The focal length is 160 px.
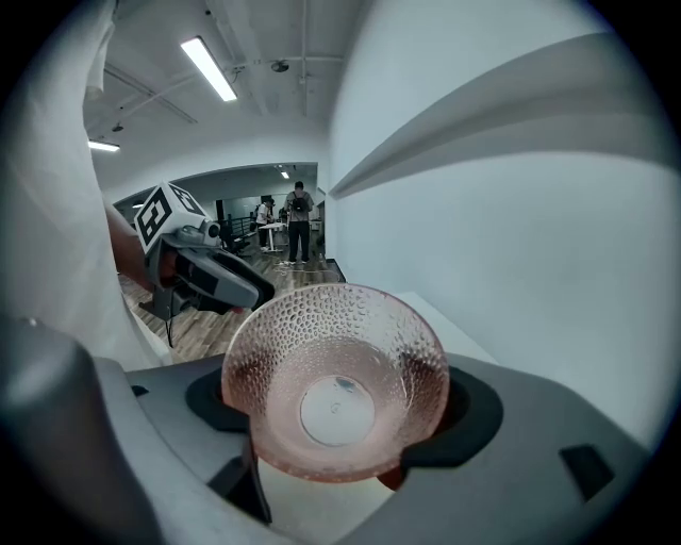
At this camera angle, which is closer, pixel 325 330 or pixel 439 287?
pixel 325 330

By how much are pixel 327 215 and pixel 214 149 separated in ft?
9.13

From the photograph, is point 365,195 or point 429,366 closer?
point 429,366

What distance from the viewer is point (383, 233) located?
1158mm

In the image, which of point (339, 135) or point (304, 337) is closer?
point (304, 337)

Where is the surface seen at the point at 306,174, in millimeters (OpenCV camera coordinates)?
(-974, -3023, 4558)

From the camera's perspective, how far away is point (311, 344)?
0.10 metres

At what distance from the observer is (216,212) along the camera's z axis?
403.0 centimetres

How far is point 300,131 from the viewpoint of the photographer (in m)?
2.57

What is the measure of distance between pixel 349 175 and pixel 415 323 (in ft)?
5.64

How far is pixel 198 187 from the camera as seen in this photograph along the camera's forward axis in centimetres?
349.2

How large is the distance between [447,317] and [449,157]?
2.128 ft

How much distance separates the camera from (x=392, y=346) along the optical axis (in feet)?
0.28

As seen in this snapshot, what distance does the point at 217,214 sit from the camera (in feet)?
13.74

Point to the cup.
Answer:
[336, 378]

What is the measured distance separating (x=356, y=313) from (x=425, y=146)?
0.89 metres

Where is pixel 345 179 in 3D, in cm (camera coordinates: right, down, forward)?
(8.0, -103.7, 168.7)

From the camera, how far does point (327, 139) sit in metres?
2.71
